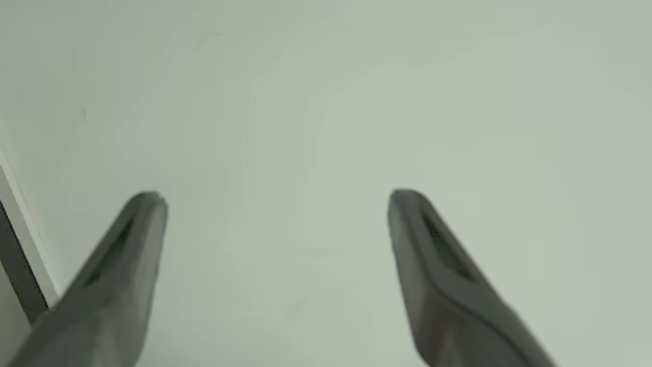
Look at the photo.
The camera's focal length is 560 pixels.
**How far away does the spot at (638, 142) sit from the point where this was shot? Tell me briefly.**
Depth: 28.0 inches.

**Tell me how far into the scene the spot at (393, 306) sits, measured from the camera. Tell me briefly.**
Estimated at 32.9 inches.

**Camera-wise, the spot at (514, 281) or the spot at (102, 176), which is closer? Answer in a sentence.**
The spot at (102, 176) is the nearer one.

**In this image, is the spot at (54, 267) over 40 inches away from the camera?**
no

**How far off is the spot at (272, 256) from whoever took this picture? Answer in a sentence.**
The camera is 30.8 inches from the spot at (272, 256).

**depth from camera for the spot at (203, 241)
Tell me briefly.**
Roughly 30.2 inches from the viewpoint.

